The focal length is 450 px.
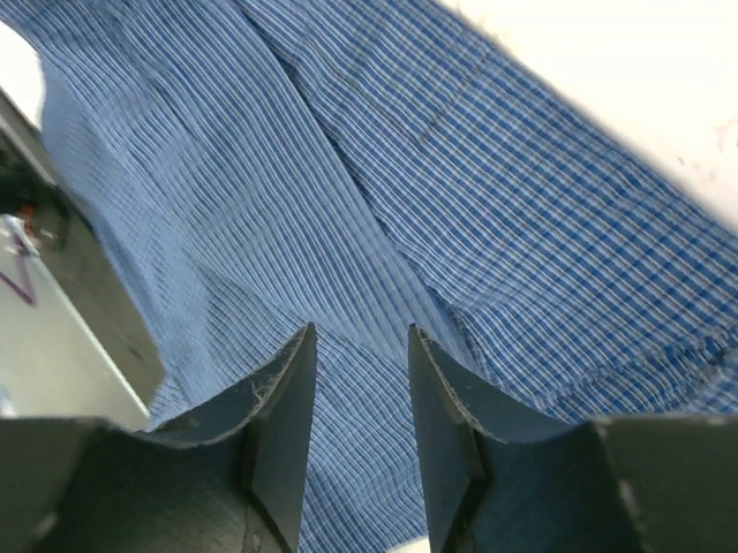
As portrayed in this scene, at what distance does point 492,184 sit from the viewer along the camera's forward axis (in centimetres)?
24.6

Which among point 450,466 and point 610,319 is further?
point 610,319

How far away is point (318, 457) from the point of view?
37.0cm

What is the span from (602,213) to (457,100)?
0.326ft

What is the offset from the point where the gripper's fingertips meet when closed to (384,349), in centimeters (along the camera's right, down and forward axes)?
(1.4, 2.9, 16.3)

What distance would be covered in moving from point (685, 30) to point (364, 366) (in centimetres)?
25.9

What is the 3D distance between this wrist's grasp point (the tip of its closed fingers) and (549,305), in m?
0.14

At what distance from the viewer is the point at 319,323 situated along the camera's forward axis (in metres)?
0.34

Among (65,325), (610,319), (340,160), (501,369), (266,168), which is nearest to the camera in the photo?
(610,319)

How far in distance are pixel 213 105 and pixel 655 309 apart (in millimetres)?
322

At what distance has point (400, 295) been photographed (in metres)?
0.29

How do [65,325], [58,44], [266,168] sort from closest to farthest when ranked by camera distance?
[266,168], [58,44], [65,325]

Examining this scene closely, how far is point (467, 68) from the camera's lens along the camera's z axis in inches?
9.55

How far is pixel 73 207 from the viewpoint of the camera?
52.8 cm

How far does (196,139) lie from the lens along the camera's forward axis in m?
0.36

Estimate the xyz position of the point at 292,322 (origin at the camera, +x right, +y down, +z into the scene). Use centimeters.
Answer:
(-5.9, 3.5, 35.6)

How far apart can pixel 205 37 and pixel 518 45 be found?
0.750 ft

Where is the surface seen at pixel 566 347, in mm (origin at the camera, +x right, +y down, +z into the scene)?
(106, 37, 237)

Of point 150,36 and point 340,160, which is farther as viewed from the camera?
point 150,36

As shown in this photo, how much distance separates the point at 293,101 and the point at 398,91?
78 mm

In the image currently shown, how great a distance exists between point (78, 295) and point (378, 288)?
17.42 inches

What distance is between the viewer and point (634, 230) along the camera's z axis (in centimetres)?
20.7

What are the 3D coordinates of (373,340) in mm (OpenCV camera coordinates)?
(4, 44, 315)

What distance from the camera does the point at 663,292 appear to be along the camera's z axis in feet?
0.67

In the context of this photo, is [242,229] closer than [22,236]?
Yes

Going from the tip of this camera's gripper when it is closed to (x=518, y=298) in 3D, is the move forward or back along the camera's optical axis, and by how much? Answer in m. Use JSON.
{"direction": "forward", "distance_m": 0.101}

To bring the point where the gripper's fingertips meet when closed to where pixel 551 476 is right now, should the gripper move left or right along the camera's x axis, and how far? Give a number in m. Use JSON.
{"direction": "right", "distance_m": 0.019}
